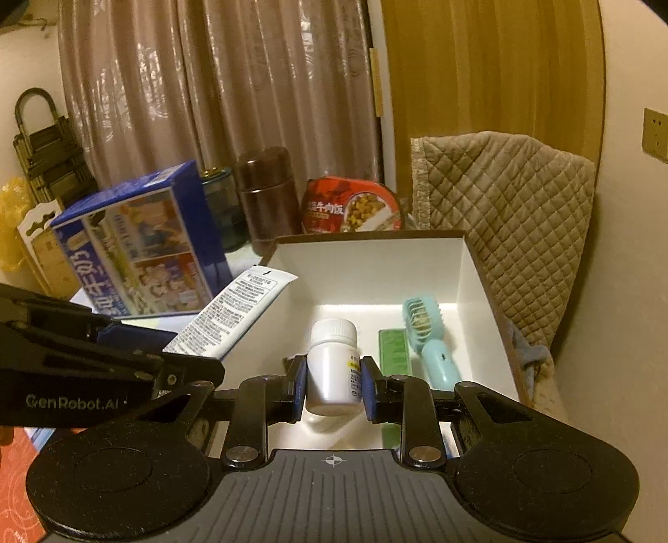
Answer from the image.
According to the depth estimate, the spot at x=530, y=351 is 57.0 centimeters from the camera.
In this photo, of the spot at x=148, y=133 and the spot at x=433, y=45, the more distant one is the spot at x=148, y=133.
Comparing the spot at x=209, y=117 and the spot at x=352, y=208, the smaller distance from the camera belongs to the spot at x=352, y=208.
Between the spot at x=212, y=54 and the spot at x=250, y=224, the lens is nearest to the spot at x=250, y=224.
